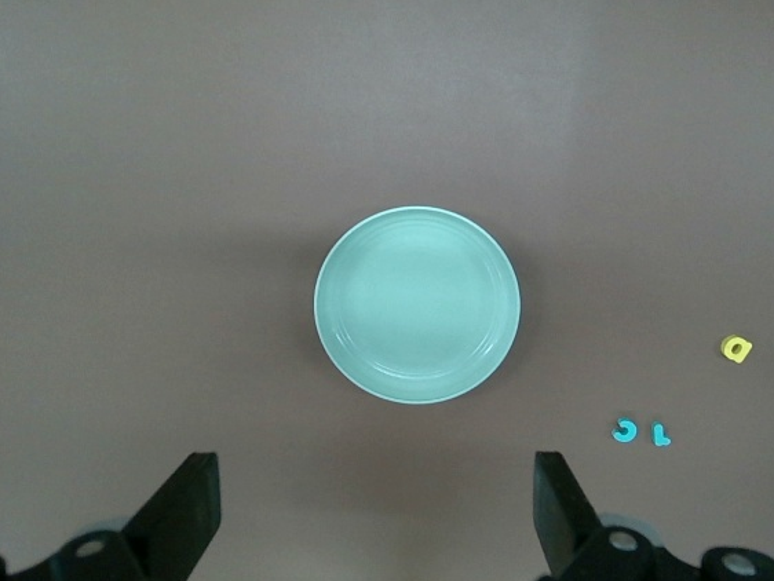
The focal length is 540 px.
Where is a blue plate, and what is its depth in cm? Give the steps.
Location: (417, 298)
Endpoints: (314, 304), (519, 304)
Size in the image = 519 - 314 = 205 px
Actual size ≈ 19.7 cm
Distance = focal length × actual size / size in the image = 540 × 19.7 / 205 = 51.9 cm
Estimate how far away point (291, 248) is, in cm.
52.7
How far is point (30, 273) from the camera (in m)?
0.53
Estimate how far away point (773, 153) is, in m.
0.51
